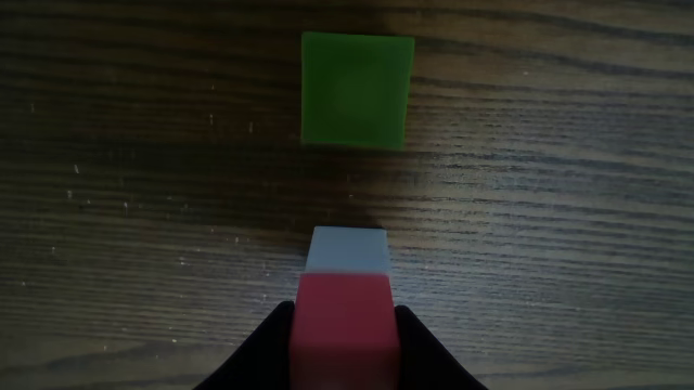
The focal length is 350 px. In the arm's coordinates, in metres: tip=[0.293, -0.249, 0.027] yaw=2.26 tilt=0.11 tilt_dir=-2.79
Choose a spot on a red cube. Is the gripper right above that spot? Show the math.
Red cube: pixel (341, 338)
Going straight down, the gripper lands at: (342, 256)
Offset right in the picture ≈ 0.001 m
Offset up in the picture ≈ 0.012 m, after correcting for the viewing angle (in raw pixels, the point is below the landing spot)
Picture right, in the arm's axes = (cos(yaw), sin(yaw)) = (cos(2.26), sin(2.26)) = (-0.636, 0.772)
Picture up, in the arm's axes = (-sin(yaw), cos(yaw)) = (-0.772, -0.636)
Move = offset right × picture right + offset up × picture up = 0.001 × (-0.636, 0.772) + 0.012 × (-0.772, -0.636) = (-0.010, -0.007) m
Goal = tip + move = (0.293, -0.249) + (-0.010, -0.007) = (0.283, -0.256) m
Length of the move = √((-0.010)² + (-0.007)²) = 0.012 m
Lined up (within 0.02 m)? 0.012 < 0.02, so yes
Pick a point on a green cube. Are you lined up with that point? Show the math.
Green cube: pixel (356, 89)
Going straight down, the gripper lands at: (342, 256)
Offset right in the picture ≈ 0.004 m
Offset up in the picture ≈ 0.061 m
Picture right, in the arm's axes = (cos(yaw), sin(yaw)) = (cos(2.26), sin(2.26)) = (-0.636, 0.772)
Picture up, in the arm's axes = (-sin(yaw), cos(yaw)) = (-0.772, -0.636)
Move = offset right × picture right + offset up × picture up = 0.004 × (-0.636, 0.772) + 0.061 × (-0.772, -0.636) = (-0.050, -0.036) m
Goal = tip + move = (0.293, -0.249) + (-0.050, -0.036) = (0.243, -0.285) m
Length of the move = √((-0.050)² + (-0.036)²) = 0.062 m
Lined up (within 0.02 m)? 0.062 ≥ 0.02, so no
